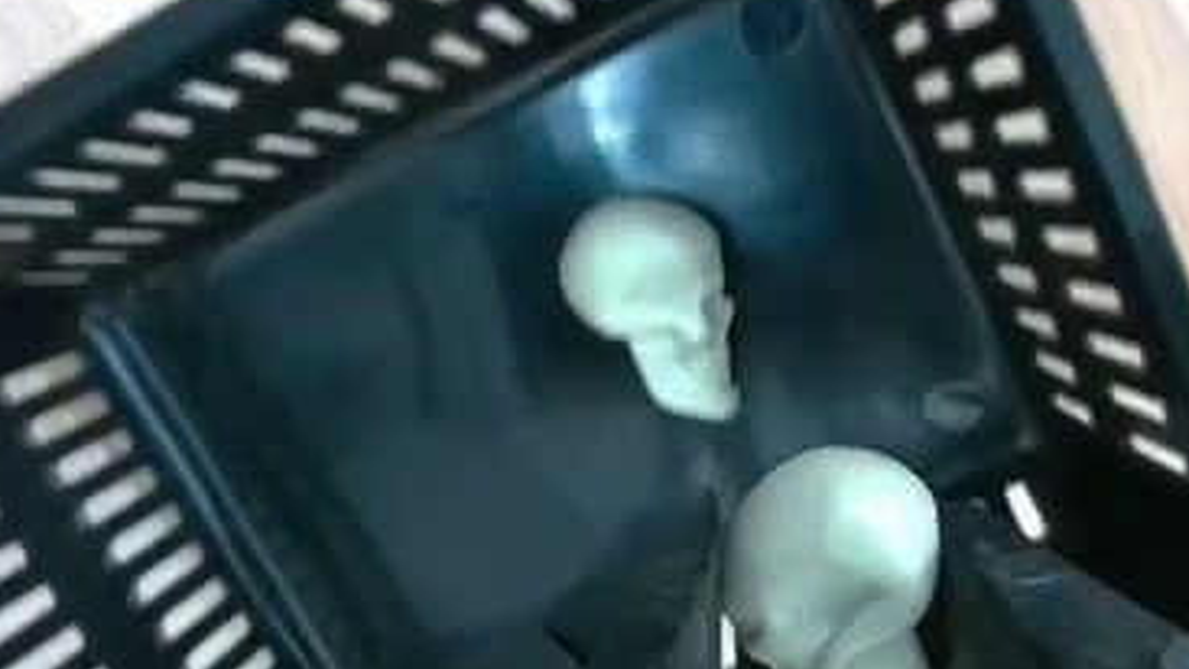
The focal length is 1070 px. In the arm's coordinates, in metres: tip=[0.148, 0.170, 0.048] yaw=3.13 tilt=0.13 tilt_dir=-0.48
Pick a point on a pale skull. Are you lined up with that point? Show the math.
Pale skull: at (836, 592)
Going straight down, the gripper lands at: (848, 557)
Gap right in the picture: about -0.001 m
Gap up in the picture: about 0.002 m
Picture right, in the arm's axes = (cos(yaw), sin(yaw)) = (cos(3.13), sin(3.13)) = (-1.000, 0.012)
Picture up, in the arm's axes = (-sin(yaw), cos(yaw)) = (-0.012, -1.000)
Move = gap right * picture right + gap up * picture up = -0.001 * (-1.000, 0.012) + 0.002 * (-0.012, -1.000) = (0.001, -0.002) m
New position = tip + move = (0.148, 0.170) + (0.001, -0.002) = (0.149, 0.168) m
Length of the move = sqrt(0.001^2 + (-0.002)^2) = 0.002 m
Lined up (within 0.02 m)? 0.002 < 0.02, so yes
